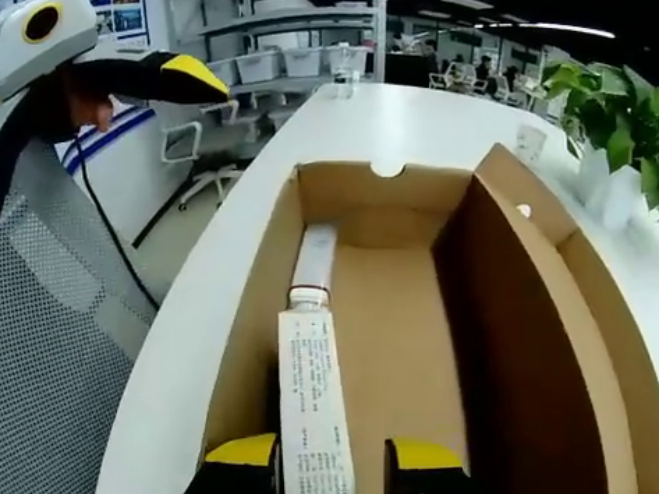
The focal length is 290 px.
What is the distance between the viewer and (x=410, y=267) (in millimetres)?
260

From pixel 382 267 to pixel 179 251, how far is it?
1565 mm

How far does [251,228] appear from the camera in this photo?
1.060 ft

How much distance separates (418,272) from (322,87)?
1.178 meters

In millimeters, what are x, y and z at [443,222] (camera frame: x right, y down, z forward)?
(105, -25, 260)

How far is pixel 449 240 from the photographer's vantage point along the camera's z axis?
0.868 feet

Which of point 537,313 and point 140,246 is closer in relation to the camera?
point 537,313

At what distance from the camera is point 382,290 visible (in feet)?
0.787

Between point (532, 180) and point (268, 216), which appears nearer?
point (532, 180)

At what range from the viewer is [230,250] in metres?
0.293

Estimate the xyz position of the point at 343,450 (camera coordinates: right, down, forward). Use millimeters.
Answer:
(5, 75, 91)

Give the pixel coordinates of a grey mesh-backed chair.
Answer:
[11,360]

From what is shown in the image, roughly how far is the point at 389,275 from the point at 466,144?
0.473 metres

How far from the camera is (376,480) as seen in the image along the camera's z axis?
12.6 cm

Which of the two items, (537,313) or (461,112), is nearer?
(537,313)

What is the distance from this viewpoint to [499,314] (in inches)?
6.60

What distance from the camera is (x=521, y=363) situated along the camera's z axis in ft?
0.433

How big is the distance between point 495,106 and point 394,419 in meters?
1.456
